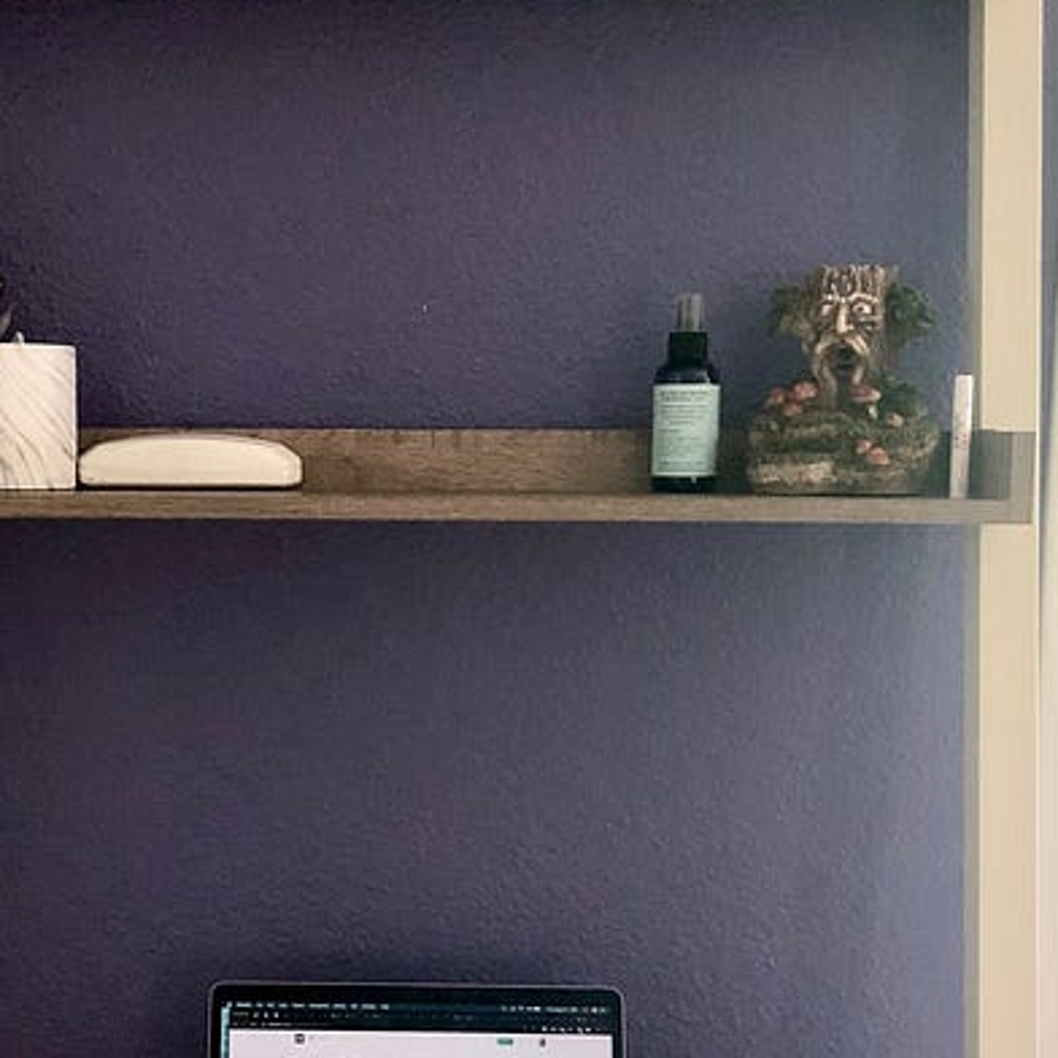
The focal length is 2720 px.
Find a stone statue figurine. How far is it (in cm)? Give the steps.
Position in the image: (848, 390)
Opposite edges: (832, 489), (865, 263)
Apparent size = sqrt((865 - 832)^2 + (489 - 263)^2) = 228 px
True size ≈ 15.0 cm
Depth = focal length * true size / apparent size = 2720 * 15.0 / 228 = 178.9 cm
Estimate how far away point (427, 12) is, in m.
1.861
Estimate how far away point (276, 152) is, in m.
1.878
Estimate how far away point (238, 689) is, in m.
1.940
